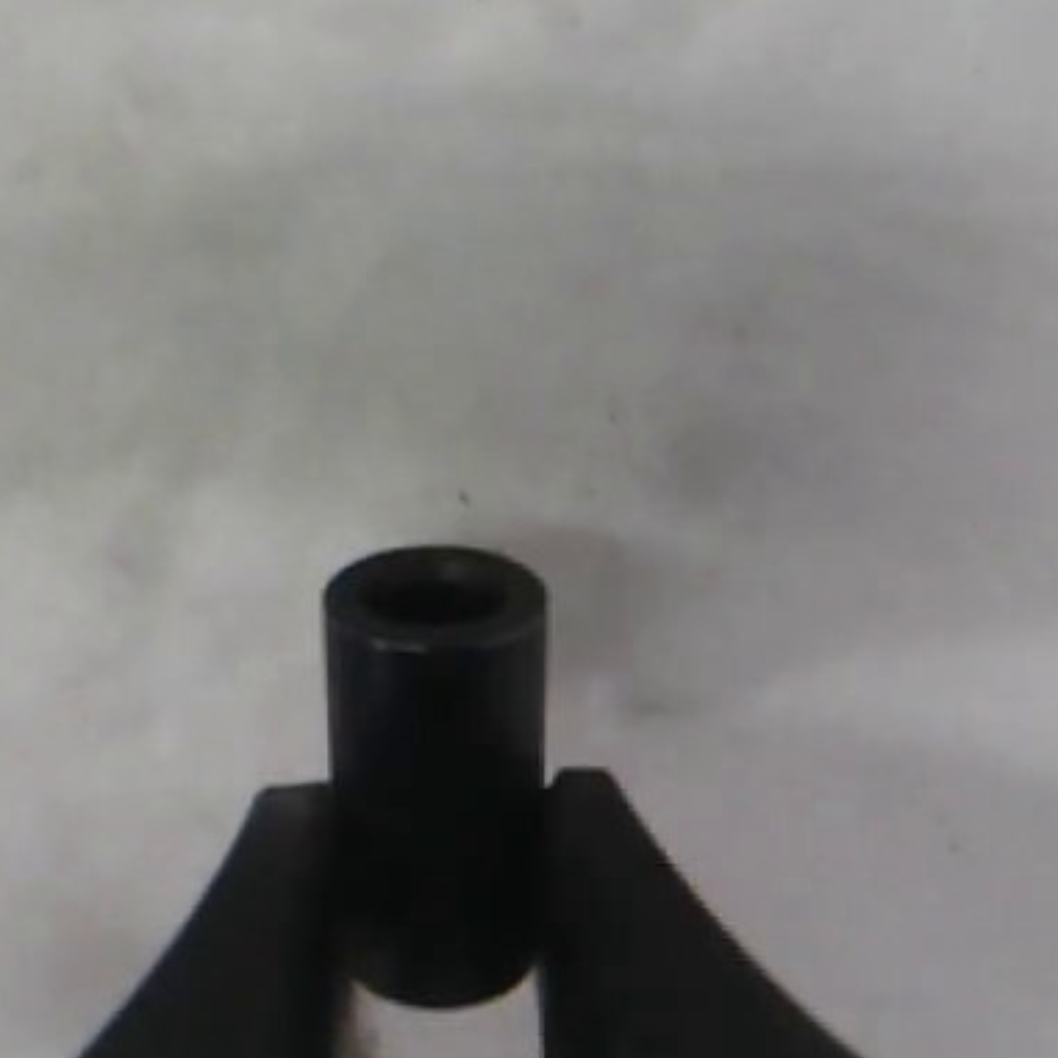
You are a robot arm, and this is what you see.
3 cm: is the black sleeve wider than that? Yes or no? No.
